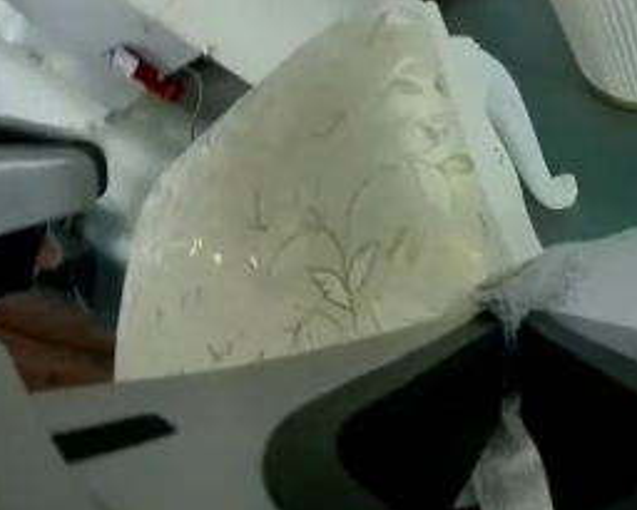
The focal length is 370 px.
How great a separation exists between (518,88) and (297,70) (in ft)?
1.721

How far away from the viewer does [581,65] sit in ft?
1.409

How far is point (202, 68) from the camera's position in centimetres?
197.8

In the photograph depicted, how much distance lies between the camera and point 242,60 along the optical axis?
2.348 feet

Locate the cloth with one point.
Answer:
(585, 279)

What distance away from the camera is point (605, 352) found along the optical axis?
0.071 m

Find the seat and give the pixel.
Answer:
(329, 215)

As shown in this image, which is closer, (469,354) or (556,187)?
(469,354)

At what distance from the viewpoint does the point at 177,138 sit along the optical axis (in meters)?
1.923

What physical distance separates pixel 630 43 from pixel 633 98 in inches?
4.83

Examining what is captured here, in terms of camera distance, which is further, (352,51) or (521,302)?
(352,51)

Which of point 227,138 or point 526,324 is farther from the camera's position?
point 227,138

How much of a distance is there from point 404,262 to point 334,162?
0.057 metres

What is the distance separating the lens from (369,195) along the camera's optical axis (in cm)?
15.3

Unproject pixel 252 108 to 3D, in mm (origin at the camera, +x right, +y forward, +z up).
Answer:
(-47, 250, 91)

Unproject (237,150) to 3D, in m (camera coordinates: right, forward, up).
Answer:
(-0.052, 0.245, 0.061)

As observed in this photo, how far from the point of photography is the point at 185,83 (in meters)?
2.170

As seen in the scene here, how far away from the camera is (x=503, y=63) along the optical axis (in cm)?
59.6

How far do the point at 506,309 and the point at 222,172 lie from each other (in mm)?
195
